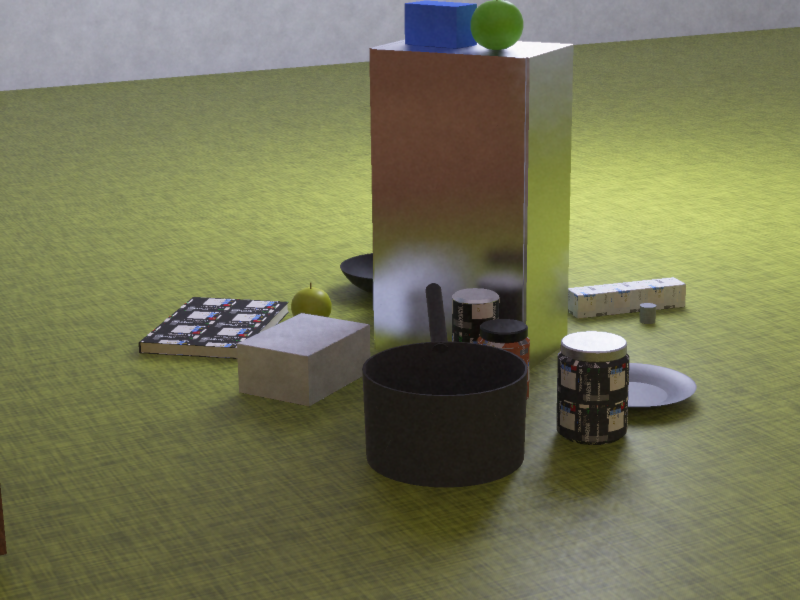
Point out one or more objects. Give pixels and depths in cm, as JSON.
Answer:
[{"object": "box", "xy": [303, 359], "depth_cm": 201.3}]

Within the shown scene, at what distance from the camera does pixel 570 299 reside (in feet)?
7.912

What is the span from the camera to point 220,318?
2356mm

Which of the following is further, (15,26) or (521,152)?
(15,26)

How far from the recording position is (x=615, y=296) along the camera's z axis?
2.402 metres

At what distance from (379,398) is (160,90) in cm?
313.5

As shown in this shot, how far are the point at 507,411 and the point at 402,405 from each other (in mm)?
125

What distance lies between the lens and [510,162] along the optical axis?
2.069 m

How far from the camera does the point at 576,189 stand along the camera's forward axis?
129.70 inches

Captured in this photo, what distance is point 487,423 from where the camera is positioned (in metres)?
1.755

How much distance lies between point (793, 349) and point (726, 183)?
3.795 feet

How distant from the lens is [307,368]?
6.605ft

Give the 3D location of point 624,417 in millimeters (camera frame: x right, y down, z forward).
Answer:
(281, 147, 1893)

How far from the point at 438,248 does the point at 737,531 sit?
2.243ft

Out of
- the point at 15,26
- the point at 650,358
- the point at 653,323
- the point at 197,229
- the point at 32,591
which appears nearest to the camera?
the point at 32,591

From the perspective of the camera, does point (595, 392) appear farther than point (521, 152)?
No

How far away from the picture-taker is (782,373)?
2135mm

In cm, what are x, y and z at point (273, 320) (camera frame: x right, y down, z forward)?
(-19.8, 3.2, 236.5)
